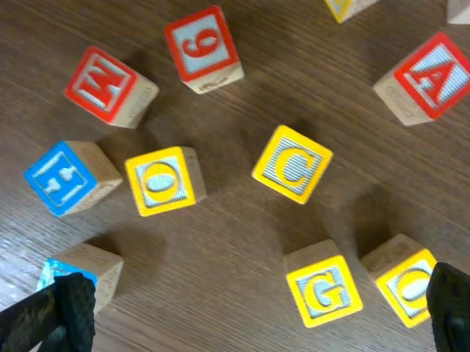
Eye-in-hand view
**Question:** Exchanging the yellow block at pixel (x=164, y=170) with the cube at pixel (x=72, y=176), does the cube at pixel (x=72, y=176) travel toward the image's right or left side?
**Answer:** right

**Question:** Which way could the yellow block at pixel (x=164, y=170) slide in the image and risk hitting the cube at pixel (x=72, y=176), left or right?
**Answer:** left

